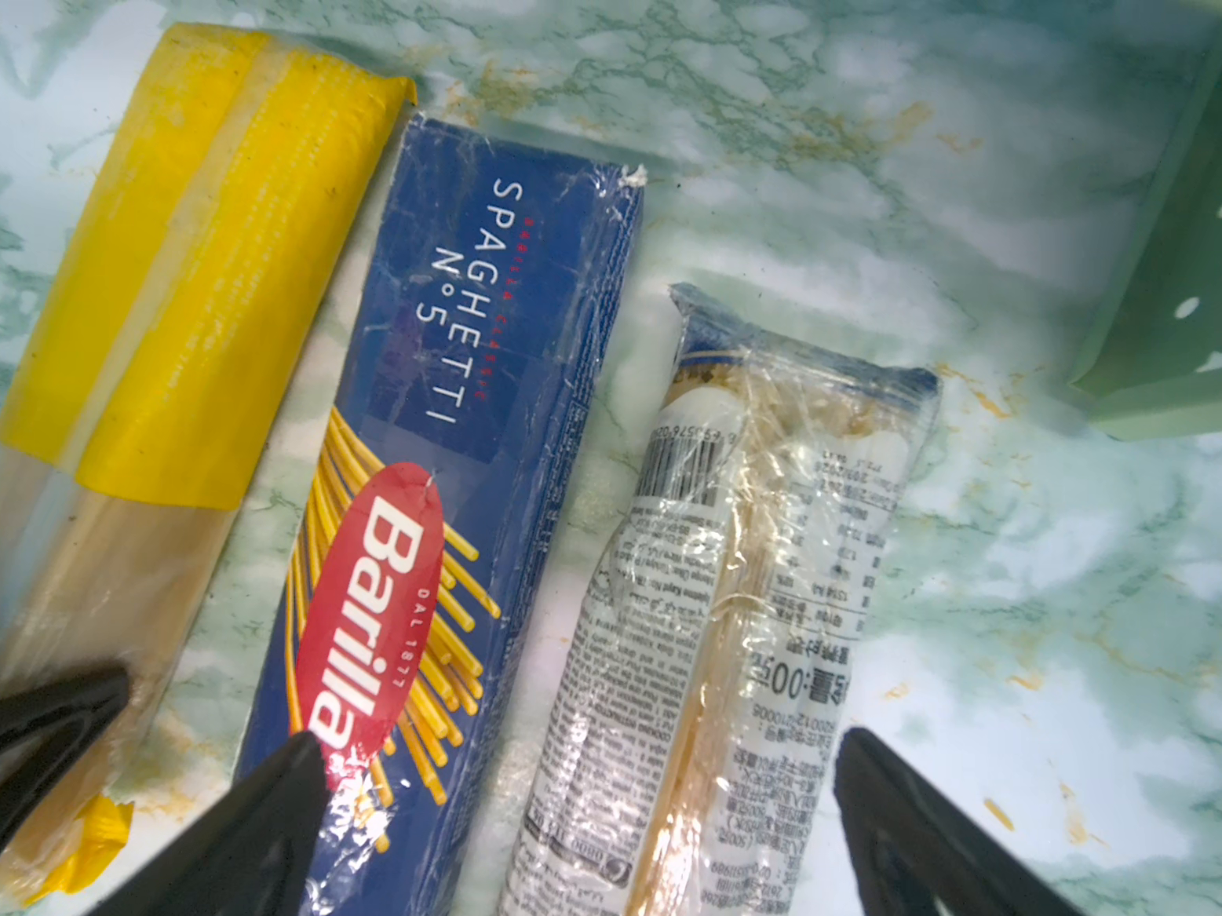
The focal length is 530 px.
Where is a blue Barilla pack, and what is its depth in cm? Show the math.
Position in the image: (497, 272)
Edges: (305, 512), (539, 574)
Apparent size = √((539 − 305)² + (574 − 512)²) = 242 px
Real size ≈ 6.9 cm
Distance = focal length × real size / apparent size = 530 × 6.9 / 242 = 15.1 cm
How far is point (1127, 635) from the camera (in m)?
0.16
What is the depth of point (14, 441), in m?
0.17
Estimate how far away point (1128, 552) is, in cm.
16.5
